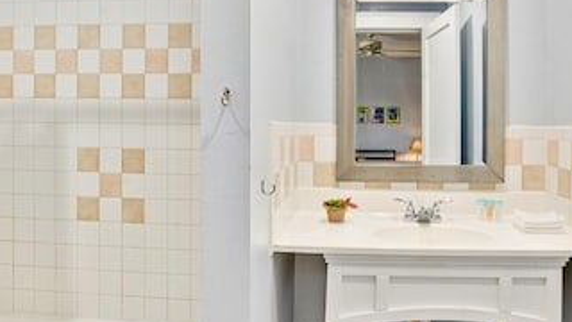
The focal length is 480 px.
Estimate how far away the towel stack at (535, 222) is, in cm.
165.1
